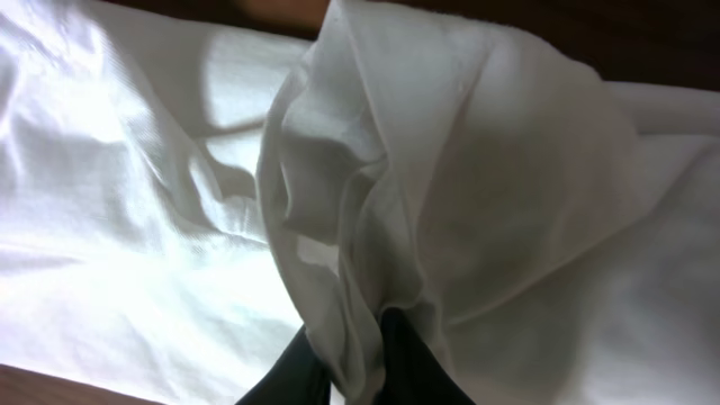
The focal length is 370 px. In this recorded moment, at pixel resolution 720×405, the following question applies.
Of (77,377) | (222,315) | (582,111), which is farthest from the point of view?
(77,377)

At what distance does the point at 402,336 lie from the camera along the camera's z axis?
75mm

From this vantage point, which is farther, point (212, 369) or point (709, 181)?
point (212, 369)

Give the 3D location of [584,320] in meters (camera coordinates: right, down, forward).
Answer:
(0.077, 0.040, 0.123)

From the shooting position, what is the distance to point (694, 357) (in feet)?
0.391

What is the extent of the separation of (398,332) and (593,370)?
9.4 centimetres

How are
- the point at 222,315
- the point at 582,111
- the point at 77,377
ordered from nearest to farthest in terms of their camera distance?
the point at 582,111, the point at 222,315, the point at 77,377

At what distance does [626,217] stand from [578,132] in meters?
0.033

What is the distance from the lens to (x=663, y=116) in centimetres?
10.7

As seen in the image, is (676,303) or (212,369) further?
(212,369)

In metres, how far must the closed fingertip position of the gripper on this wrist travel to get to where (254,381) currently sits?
0.079

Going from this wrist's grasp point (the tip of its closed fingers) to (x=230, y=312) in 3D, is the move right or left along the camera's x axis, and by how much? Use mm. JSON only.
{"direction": "left", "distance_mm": 49}

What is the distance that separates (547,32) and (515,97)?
26 millimetres

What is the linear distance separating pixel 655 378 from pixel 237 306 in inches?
5.90

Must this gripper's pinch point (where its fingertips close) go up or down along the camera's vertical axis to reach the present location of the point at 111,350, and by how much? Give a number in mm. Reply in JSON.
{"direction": "down", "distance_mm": 30}

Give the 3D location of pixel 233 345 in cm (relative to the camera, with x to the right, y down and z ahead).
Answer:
(-5.0, 5.8, 14.6)

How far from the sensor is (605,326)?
122 millimetres

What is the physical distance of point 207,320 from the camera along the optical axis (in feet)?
0.476

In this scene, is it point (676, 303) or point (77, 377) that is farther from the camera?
point (77, 377)

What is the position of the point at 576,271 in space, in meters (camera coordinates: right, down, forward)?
(0.072, 0.023, 0.119)

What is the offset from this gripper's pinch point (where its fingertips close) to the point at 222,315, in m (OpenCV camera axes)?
(-0.053, 0.010, 0.049)

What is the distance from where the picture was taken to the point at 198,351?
15.0cm

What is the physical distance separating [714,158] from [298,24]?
133 mm

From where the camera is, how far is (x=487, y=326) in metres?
0.124

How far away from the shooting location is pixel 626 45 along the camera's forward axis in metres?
0.107

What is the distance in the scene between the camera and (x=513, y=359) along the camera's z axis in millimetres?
126
